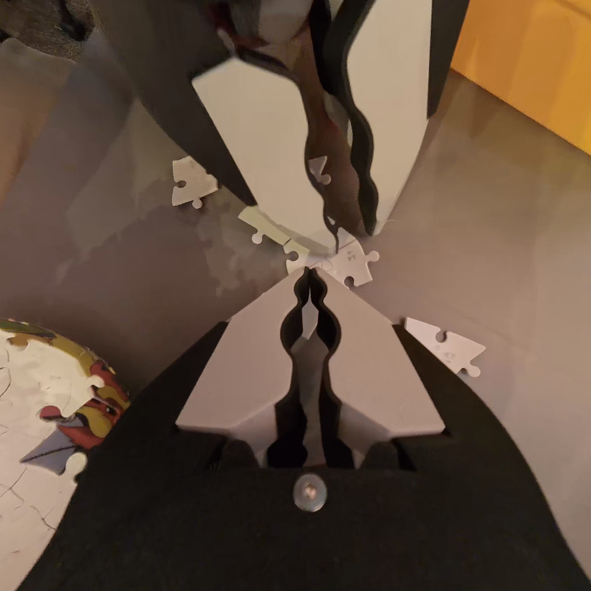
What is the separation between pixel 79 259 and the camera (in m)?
0.18

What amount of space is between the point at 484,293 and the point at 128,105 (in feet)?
0.79

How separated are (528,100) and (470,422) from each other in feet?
0.55

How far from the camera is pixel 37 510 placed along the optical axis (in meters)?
0.15

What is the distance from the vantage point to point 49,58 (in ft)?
0.73

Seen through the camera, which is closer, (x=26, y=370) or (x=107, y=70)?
(x=26, y=370)

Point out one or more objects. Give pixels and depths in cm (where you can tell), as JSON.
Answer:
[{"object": "part-built puzzle ball", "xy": [17, 417]}, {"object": "grey table", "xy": [518, 253], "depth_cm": 14.1}]

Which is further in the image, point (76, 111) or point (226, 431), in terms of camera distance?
point (76, 111)

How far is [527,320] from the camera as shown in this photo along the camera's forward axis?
0.14 metres

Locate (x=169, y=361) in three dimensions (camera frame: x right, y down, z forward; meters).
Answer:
(-0.071, 0.038, 0.164)

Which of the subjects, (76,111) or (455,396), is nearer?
(455,396)

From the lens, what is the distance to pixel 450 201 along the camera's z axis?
14.9cm

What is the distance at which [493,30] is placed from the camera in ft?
0.41

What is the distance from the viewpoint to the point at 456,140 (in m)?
0.15

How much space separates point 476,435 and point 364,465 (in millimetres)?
27

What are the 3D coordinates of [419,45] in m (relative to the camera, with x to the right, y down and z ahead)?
(0.037, -0.073, 0.081)

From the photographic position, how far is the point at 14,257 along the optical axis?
0.19 metres

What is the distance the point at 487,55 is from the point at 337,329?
159 millimetres
